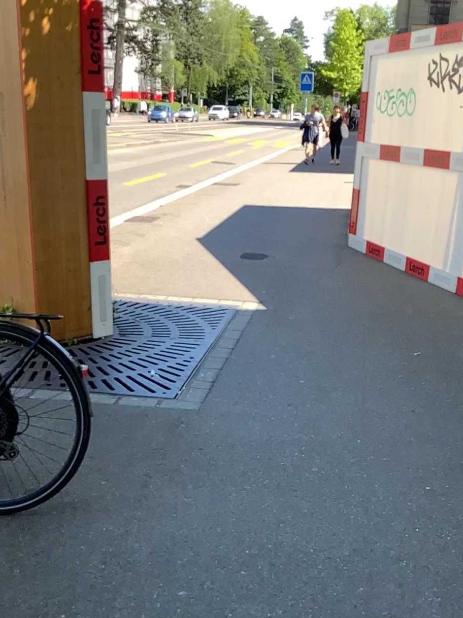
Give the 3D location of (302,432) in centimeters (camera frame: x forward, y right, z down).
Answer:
(360, 33, 57)

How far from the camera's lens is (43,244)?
4814 mm

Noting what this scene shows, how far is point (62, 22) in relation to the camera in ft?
14.8

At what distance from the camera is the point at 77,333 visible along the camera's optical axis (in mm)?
5019

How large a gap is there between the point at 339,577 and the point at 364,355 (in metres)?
2.38

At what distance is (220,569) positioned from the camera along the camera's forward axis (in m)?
2.50

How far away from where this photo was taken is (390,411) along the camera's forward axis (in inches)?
152

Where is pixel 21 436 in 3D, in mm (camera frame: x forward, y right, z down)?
(3255, -866, 528)

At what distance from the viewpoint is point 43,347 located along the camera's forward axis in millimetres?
2904

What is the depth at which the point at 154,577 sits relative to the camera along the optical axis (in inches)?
96.5

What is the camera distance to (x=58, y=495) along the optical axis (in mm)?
2925

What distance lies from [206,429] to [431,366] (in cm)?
159

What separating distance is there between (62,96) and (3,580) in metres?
2.97

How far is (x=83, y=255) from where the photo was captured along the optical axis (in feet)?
16.4

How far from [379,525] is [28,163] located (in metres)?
3.08

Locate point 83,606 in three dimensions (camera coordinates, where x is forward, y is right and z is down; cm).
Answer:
(230, -44, 88)
